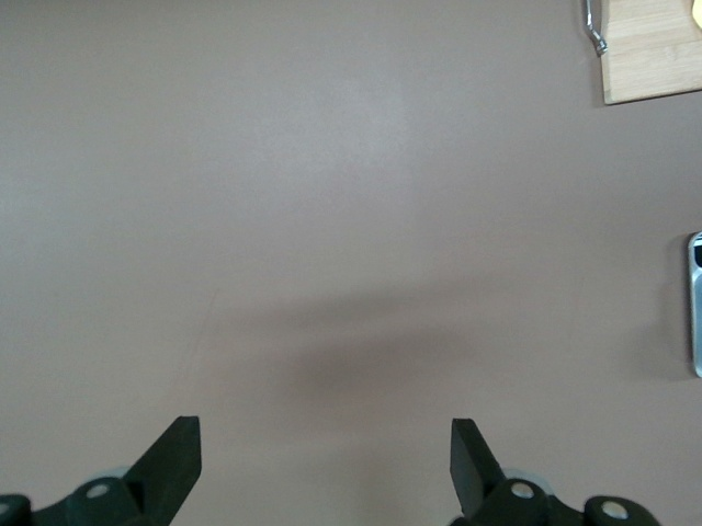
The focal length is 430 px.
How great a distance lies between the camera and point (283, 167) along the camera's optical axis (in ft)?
1.786

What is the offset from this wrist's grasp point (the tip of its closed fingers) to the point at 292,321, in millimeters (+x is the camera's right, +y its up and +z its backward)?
(-74, -11, -411)

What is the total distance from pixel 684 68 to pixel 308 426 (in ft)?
2.198

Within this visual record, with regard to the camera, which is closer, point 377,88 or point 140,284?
point 377,88

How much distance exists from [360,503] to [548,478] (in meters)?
0.275

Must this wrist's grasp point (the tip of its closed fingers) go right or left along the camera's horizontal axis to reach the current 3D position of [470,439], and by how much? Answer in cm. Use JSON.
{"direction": "right", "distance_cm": 4.6}

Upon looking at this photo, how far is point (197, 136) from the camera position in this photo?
539 millimetres

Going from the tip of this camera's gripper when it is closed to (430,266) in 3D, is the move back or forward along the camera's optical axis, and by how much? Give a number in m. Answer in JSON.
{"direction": "forward", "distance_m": 0.399}

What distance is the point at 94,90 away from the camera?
20.90 inches

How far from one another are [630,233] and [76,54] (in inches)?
29.27

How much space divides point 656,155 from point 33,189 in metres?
0.807

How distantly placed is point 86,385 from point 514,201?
25.11 inches

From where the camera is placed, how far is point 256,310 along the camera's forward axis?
1.881ft

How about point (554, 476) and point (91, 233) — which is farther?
point (554, 476)

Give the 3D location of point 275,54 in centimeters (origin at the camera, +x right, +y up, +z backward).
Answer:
(-9.7, 26.5, -52.3)

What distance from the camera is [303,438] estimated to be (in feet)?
1.971

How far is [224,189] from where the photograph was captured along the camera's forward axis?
54.9 centimetres

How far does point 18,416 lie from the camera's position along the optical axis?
0.599m

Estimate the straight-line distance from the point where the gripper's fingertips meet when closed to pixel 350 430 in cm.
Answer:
46.5

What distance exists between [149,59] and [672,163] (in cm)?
67.6

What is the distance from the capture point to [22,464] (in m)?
0.610

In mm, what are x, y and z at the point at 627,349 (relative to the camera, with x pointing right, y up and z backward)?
(375, -112, -578)

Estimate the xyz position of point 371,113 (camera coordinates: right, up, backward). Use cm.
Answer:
(2.1, 19.4, -53.4)

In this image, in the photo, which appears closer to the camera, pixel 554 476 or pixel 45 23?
pixel 45 23

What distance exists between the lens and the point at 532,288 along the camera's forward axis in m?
0.567
